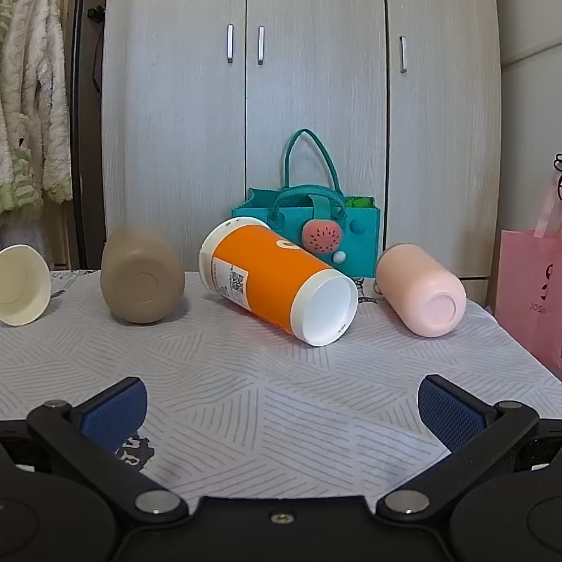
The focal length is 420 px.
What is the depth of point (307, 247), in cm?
79.9
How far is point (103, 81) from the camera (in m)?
0.85
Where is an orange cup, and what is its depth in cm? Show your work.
Location: (248, 264)
Edges: (258, 316), (297, 246)
Span in the image = √((297 - 258)² + (316 - 246)²) = 80 px
Real span ≈ 6.5 cm
Distance = focal length · real span / span in the image = 420 · 6.5 / 80 = 34.1 cm
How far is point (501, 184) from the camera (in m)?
1.05
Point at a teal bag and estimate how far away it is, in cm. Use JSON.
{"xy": [349, 256], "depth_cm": 83.4}
